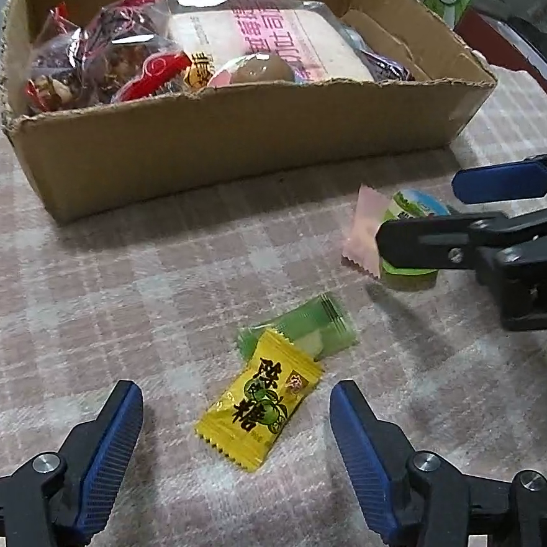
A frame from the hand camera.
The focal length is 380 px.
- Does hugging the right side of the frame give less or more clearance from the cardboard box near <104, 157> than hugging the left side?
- more
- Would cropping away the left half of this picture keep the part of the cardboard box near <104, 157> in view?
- no
